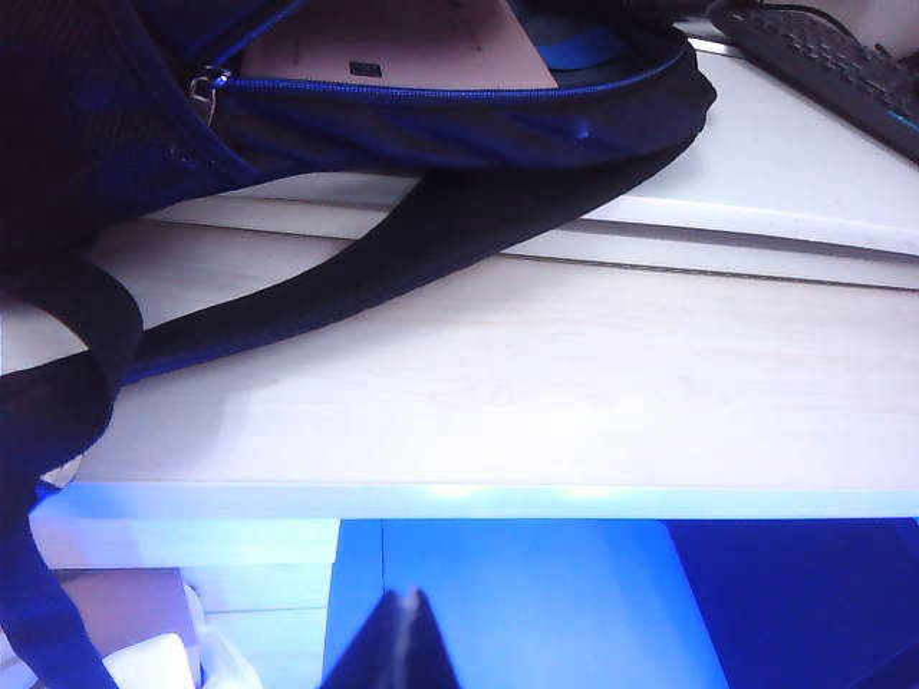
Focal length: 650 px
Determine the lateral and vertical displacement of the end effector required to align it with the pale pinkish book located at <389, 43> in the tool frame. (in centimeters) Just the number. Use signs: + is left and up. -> 3.7, 5.2
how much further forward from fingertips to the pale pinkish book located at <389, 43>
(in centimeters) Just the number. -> 31.7
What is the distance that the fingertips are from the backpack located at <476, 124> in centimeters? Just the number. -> 23.1
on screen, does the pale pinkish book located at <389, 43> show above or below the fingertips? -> Above.
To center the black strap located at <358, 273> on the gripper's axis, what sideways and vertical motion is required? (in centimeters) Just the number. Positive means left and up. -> 4.6, -3.9
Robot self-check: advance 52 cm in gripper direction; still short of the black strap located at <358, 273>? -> No.
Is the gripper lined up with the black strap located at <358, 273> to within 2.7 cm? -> No.
